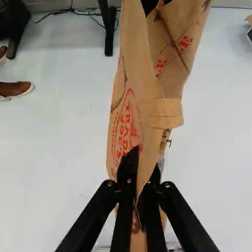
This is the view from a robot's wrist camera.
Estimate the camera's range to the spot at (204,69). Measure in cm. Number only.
99.2
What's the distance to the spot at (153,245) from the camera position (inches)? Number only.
2.9
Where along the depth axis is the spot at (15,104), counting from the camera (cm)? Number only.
104.2
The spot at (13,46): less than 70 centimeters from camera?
nope
